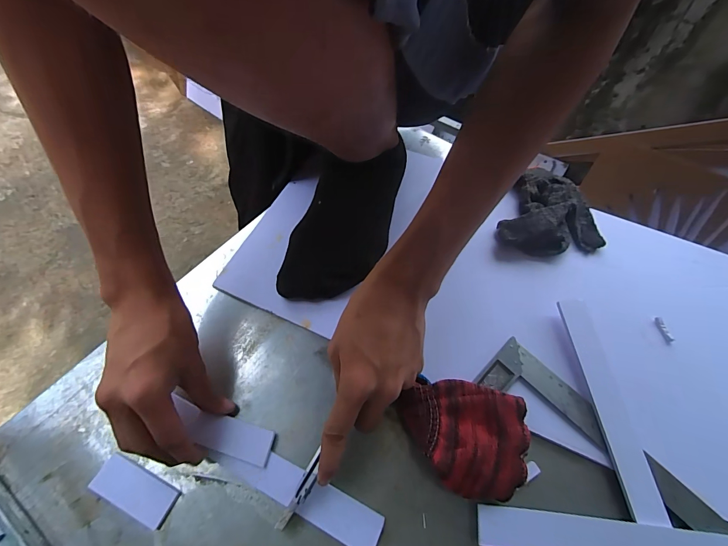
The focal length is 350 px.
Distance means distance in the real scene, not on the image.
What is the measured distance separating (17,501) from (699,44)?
1.186 metres

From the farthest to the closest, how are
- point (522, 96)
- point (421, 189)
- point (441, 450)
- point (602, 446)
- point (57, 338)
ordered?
point (57, 338), point (421, 189), point (602, 446), point (441, 450), point (522, 96)

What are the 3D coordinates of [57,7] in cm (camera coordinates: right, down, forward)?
(-18.5, -16.1, 21.3)

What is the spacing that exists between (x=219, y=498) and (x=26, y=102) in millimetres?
320

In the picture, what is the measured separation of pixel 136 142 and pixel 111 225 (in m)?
0.069

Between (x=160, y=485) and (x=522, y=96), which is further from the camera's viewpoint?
(x=160, y=485)

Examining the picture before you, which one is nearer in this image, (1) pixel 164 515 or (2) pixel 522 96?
(2) pixel 522 96

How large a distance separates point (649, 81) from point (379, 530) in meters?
1.052

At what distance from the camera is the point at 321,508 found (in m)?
0.280

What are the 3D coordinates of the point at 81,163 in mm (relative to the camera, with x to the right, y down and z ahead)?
(-191, -74, 238)

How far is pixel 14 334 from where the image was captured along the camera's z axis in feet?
3.479

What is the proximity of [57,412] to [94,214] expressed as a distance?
7.70 inches

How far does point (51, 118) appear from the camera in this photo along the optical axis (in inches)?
9.09

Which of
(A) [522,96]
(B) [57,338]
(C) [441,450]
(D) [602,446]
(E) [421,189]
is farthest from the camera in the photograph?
(B) [57,338]

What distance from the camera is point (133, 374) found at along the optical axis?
0.793 ft

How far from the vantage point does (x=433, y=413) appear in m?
0.289

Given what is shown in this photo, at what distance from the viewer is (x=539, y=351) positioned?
1.138ft

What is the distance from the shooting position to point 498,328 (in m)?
0.370

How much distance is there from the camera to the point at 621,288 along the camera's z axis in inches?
29.36

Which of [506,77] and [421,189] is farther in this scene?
[421,189]

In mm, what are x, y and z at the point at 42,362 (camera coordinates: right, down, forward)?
(-934, 260, 1021)

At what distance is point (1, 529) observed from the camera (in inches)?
10.02

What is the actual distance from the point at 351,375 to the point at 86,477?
9.46 inches
